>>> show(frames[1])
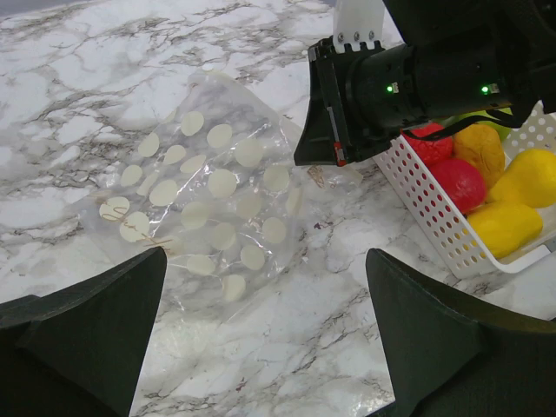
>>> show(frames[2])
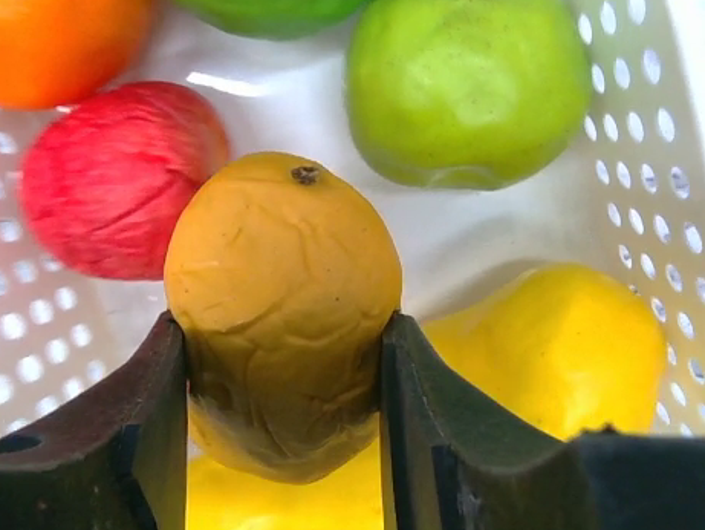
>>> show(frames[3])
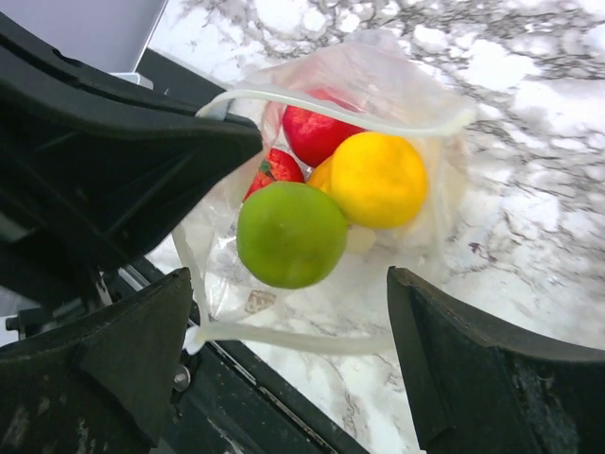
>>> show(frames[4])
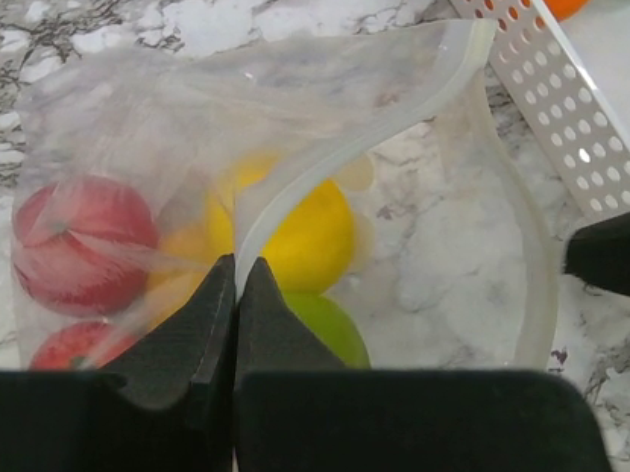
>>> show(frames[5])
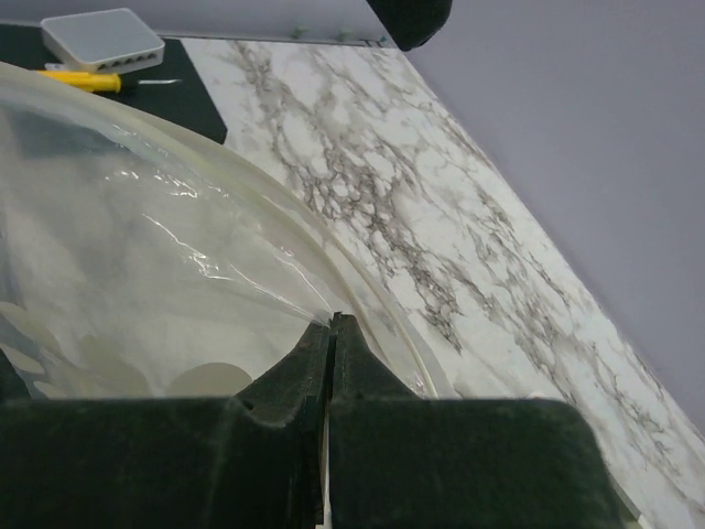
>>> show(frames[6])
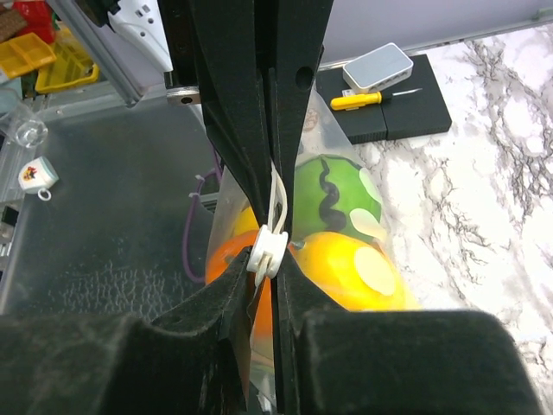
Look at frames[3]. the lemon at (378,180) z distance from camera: 23.2 cm.
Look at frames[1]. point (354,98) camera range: 25.8 cm.
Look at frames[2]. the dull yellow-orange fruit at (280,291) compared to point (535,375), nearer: The dull yellow-orange fruit at (280,291).
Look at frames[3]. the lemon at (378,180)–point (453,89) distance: 17.2 cm.
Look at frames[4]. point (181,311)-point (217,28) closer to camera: Point (181,311).
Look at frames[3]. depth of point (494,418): 6.6 cm.
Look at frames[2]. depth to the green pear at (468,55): 15.0 cm.
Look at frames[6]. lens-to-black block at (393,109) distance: 55.7 cm.
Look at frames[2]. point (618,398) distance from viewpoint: 17.2 cm.
